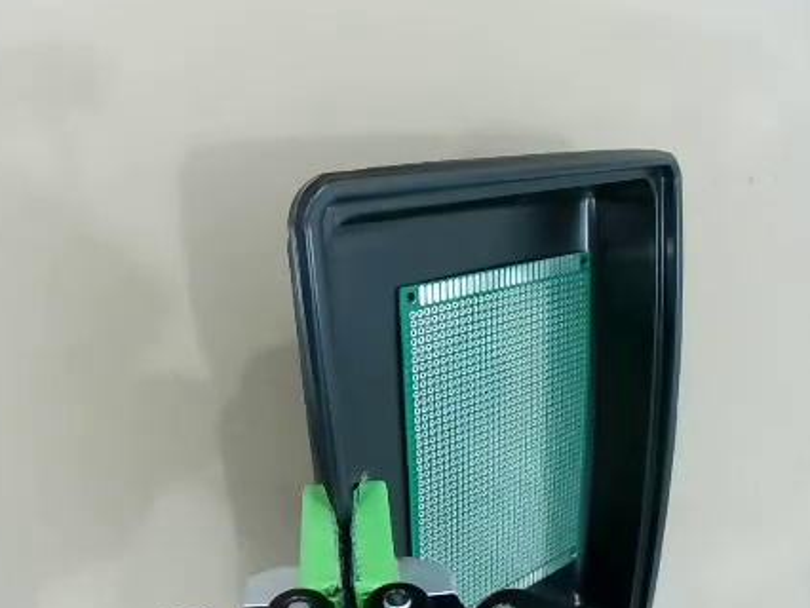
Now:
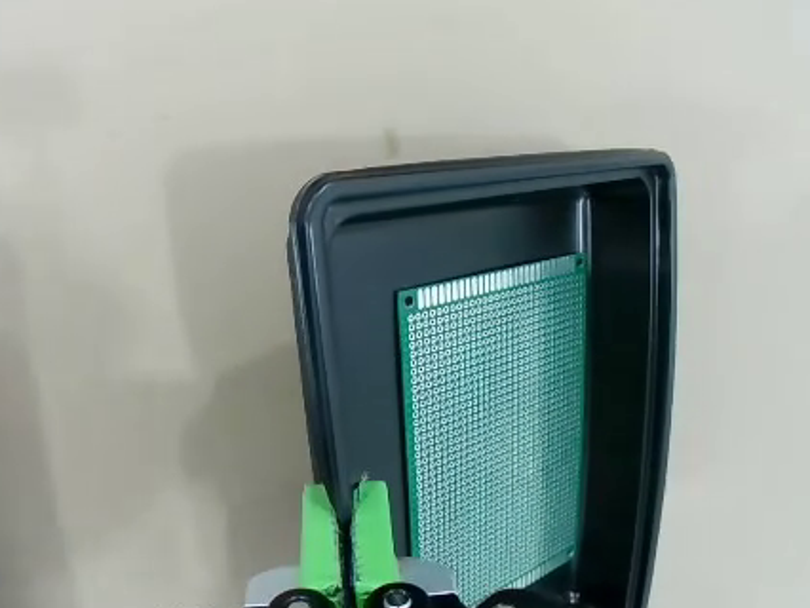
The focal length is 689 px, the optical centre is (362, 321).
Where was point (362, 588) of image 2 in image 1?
on the gripper
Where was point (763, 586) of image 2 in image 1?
out of view
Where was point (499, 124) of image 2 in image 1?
out of view
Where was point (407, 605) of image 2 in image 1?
on the gripper
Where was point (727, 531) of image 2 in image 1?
out of view
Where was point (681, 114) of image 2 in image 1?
[56, 103]
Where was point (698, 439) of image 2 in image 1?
[209, 548]
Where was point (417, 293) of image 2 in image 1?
moved
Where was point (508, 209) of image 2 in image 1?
moved
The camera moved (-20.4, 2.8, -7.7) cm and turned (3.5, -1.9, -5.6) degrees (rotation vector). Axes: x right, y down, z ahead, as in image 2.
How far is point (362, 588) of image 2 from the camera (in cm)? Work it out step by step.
Same point in image 1: it moves with the camera, so can't triangulate
Depth ≈ 11.6 cm
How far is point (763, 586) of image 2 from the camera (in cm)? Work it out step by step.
Same point in image 1: out of view, so can't triangulate
Depth ≈ 33.3 cm
